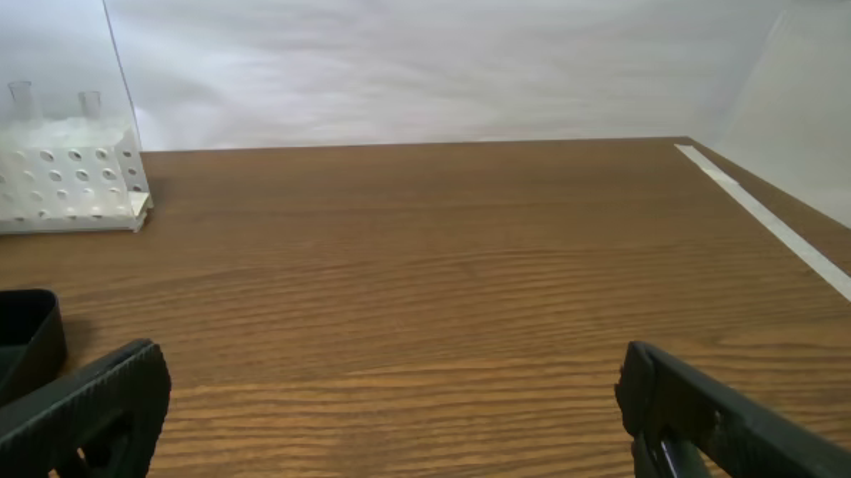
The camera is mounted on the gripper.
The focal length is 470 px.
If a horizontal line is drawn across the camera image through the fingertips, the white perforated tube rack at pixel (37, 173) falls above it.
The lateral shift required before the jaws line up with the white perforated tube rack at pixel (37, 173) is 33.3 centimeters to the left.
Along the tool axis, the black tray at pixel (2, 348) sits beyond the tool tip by 12.9 centimeters.
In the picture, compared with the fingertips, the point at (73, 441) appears lower.
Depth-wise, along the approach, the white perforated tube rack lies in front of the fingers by 27.7 centimeters.
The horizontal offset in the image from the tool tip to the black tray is 27.5 centimeters to the left.
